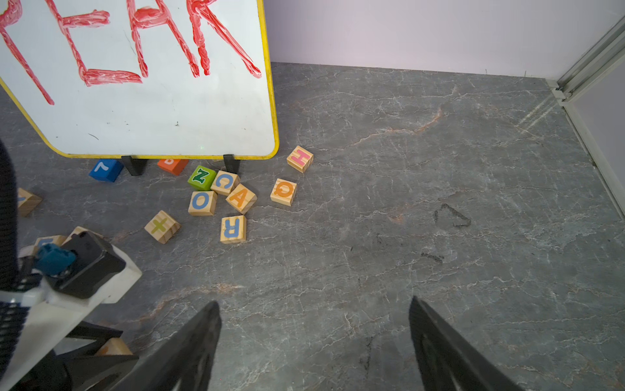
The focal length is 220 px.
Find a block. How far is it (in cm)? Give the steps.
Pixel: (241, 198)
Edges: (232, 190), (251, 206)
Size in pixels = √((251 - 232)² + (206 - 190)²) = 25 px
Physical size ≈ 3.4 cm
Distance from the camera = focal length × physical size / size in pixels = 220 × 3.4 / 25 = 29.9 cm
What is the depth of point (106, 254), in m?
0.155
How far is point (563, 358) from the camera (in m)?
0.234
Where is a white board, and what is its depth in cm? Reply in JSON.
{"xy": [151, 111], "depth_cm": 29.3}
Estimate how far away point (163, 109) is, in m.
0.291
